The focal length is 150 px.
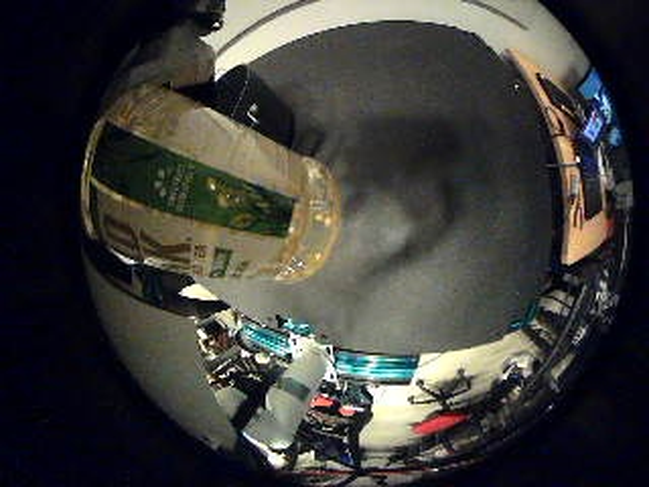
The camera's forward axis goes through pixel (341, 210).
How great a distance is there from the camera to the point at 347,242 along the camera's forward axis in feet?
0.84

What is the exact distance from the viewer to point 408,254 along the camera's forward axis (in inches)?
9.14

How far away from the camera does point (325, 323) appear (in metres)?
0.25

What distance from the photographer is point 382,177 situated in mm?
251

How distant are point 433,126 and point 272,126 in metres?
0.28

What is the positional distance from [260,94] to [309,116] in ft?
0.39

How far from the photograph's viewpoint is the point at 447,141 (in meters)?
0.23

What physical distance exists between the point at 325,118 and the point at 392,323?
40.5 cm

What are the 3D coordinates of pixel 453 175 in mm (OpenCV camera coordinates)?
(161, -52, 225)

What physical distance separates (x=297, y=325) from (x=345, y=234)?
0.751 ft

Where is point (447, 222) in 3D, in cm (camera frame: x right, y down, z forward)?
(14.6, 2.4, 22.3)

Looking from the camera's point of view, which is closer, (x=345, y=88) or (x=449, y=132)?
(x=449, y=132)

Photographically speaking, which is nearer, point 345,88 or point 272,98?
point 272,98

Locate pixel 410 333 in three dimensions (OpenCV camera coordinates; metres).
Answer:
(0.099, 0.224, 0.216)

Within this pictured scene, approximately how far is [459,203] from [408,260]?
0.402 feet

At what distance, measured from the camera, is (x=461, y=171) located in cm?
22.2

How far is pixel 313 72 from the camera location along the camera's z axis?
0.31m

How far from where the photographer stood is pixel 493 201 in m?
0.21

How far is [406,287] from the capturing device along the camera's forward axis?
22.8cm

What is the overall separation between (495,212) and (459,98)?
229mm

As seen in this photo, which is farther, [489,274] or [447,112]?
[447,112]
